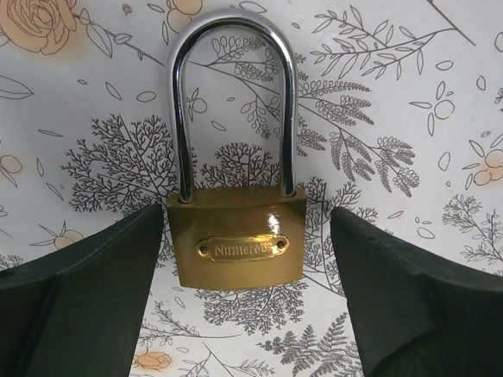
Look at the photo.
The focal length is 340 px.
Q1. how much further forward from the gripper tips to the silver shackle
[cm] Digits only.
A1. 3.1

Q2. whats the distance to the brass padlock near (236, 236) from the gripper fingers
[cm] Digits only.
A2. 1.4

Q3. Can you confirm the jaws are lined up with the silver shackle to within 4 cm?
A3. no

